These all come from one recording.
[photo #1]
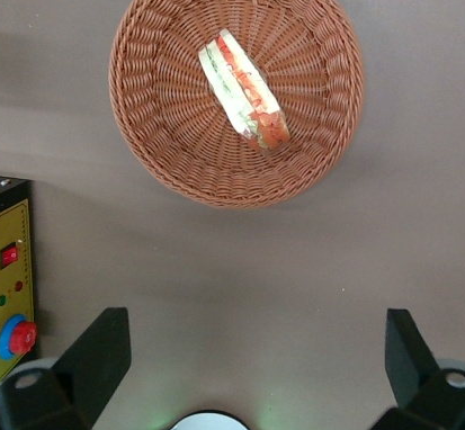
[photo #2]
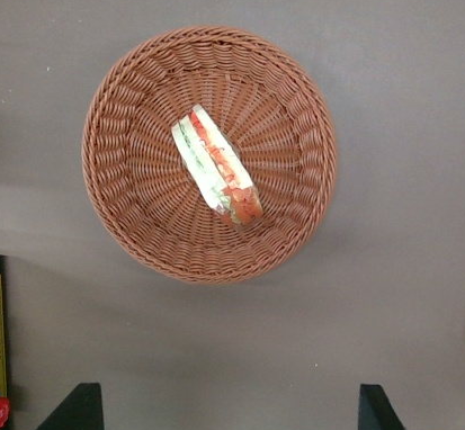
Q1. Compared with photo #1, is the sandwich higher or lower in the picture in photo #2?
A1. Lower.

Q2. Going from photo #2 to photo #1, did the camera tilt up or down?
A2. Down.

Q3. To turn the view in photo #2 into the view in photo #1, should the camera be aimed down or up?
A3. Down.

